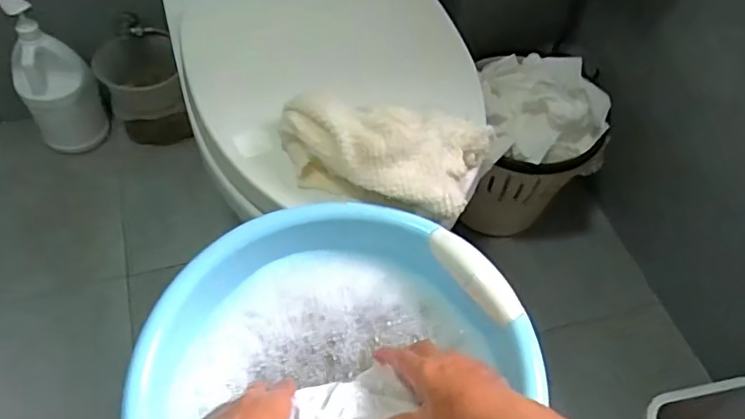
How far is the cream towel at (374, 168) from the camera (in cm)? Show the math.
Edge pixels: (281, 114), (479, 167)
True span: about 21.5 cm
Span in the image = sqrt((479 - 281)^2 + (167 - 114)^2) = 205 px
Focal length: about 590 px
Distance = focal length * true span / span in the image = 590 * 21.5 / 205 = 61.9 cm
